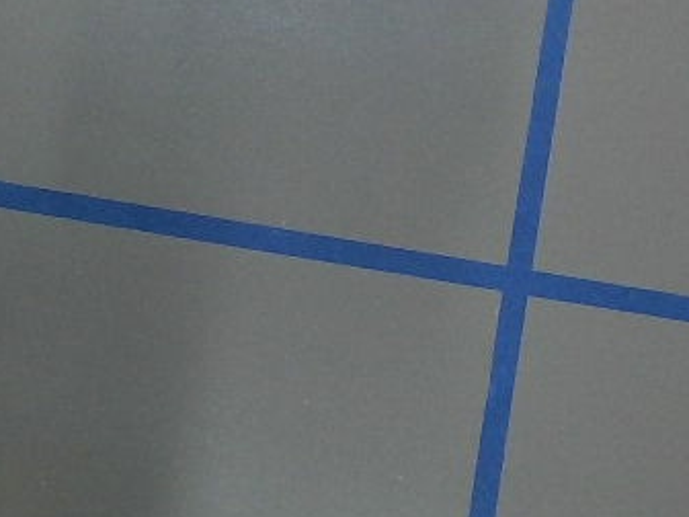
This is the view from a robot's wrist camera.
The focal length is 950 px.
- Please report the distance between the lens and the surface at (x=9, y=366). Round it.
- The surface at (x=9, y=366) has a depth from the camera of 35 centimeters.
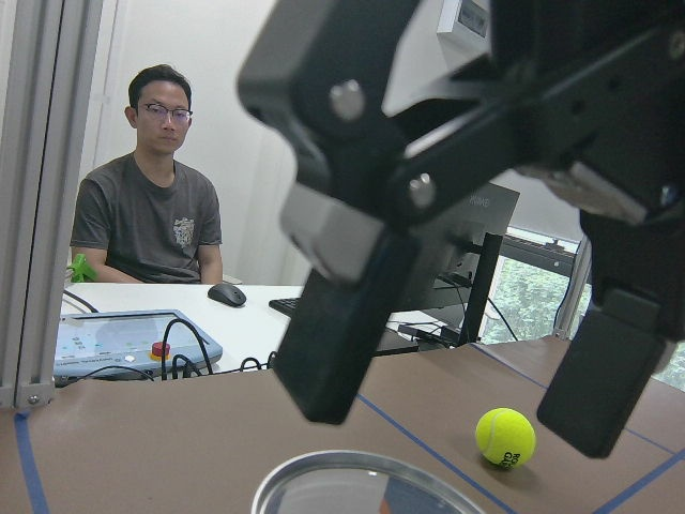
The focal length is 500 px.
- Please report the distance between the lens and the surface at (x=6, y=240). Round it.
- The surface at (x=6, y=240) has a depth from the camera of 45 centimeters.
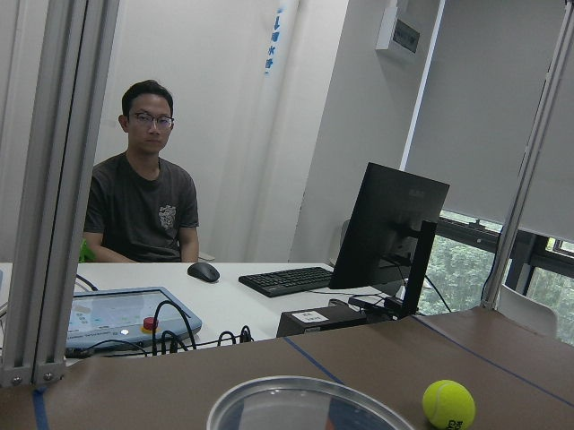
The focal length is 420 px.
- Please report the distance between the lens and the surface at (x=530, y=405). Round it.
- The surface at (x=530, y=405) has a depth from the camera of 71 centimeters.
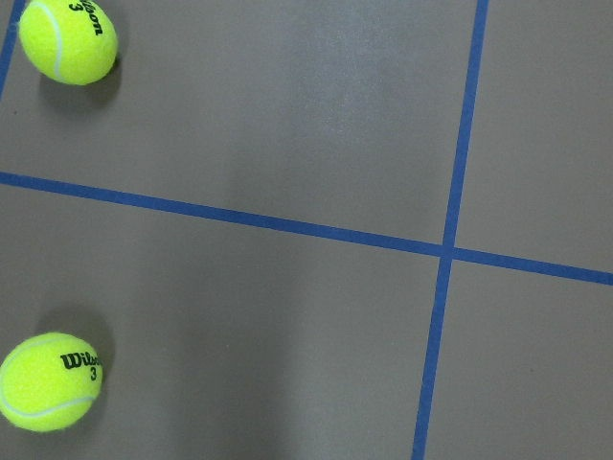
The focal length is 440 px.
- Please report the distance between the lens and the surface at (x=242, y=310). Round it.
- The surface at (x=242, y=310) has a depth from the camera of 37 centimeters.
